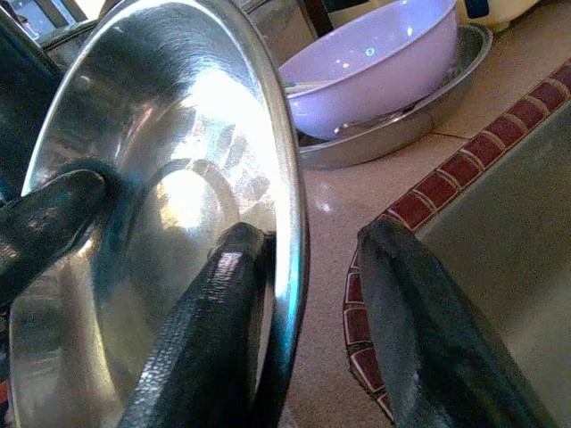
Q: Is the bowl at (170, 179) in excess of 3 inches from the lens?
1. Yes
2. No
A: 1. Yes
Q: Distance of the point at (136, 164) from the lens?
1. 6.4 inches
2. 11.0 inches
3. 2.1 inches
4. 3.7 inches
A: 1. 6.4 inches
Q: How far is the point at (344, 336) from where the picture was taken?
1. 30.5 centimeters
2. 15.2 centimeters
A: 2. 15.2 centimeters
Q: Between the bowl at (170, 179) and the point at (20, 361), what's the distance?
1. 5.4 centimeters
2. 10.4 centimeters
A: 2. 10.4 centimeters
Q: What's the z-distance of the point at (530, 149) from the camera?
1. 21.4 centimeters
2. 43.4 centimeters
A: 1. 21.4 centimeters
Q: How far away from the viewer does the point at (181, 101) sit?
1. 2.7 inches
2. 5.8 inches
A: 2. 5.8 inches
